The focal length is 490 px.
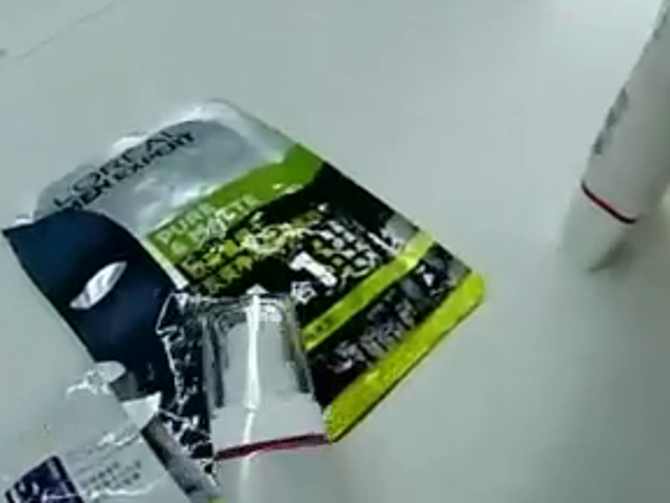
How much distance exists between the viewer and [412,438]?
136 mm

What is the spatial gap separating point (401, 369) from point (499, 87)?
0.184m

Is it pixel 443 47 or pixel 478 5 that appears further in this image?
pixel 478 5

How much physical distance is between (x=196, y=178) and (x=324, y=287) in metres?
0.071

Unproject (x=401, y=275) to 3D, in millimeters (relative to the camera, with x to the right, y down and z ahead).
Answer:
(23, 8, 169)

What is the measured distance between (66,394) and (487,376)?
0.137 metres

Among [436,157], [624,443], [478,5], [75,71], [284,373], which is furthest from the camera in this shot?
[478,5]

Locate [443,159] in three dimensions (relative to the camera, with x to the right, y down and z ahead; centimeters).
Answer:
(4.7, -4.2, 21.1)

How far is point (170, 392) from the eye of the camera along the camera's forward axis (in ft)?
0.451

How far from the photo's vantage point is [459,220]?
0.190m

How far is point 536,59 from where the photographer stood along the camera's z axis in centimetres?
28.7

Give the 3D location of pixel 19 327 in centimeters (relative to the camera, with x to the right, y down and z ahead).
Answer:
(-11.3, 2.2, 15.0)

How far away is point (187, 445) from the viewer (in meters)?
0.129

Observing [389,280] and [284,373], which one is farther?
[389,280]

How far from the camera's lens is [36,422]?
12.9 centimetres

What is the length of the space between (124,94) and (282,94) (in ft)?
0.273

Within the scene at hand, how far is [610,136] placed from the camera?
0.144m

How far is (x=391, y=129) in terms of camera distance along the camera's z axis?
22.1 cm

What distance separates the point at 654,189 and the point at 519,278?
0.205 feet

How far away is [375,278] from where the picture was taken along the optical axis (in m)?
0.167

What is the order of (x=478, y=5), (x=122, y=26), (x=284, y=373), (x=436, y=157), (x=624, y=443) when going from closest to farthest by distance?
(x=284, y=373) → (x=624, y=443) → (x=436, y=157) → (x=122, y=26) → (x=478, y=5)

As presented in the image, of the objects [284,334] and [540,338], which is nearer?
[284,334]

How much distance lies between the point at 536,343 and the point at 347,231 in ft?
0.254
